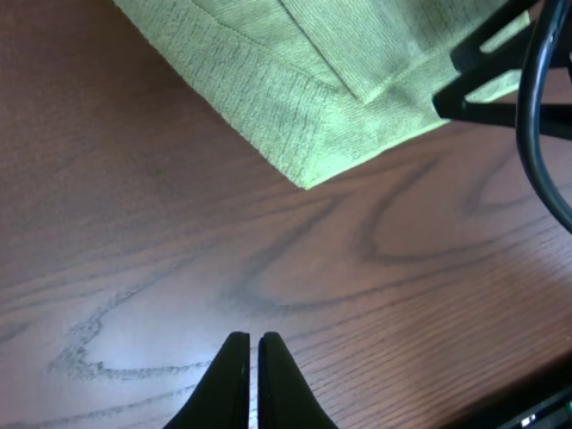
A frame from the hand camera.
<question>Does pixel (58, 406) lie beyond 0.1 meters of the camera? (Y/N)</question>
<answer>Y</answer>
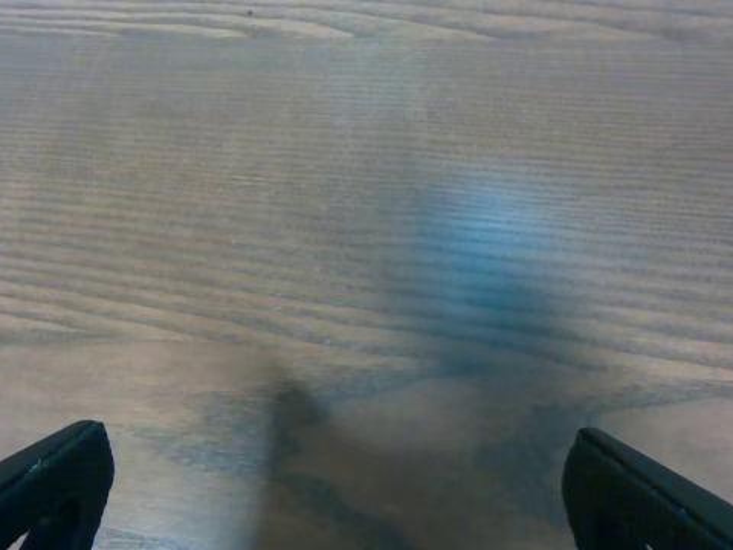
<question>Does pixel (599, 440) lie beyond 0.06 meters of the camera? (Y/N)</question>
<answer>Y</answer>
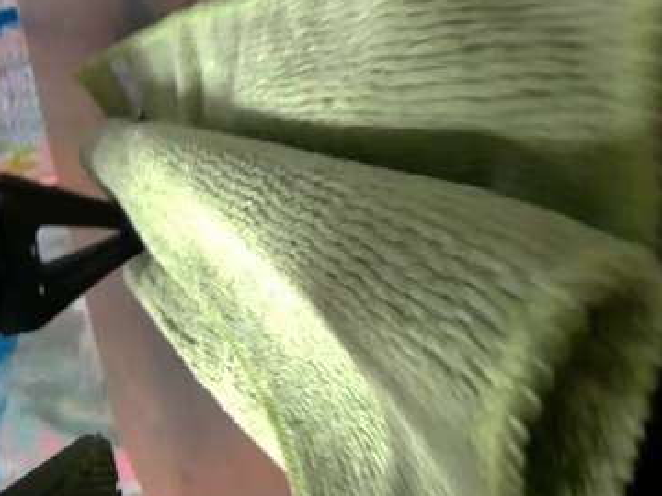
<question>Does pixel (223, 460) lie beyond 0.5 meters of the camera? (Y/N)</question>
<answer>N</answer>
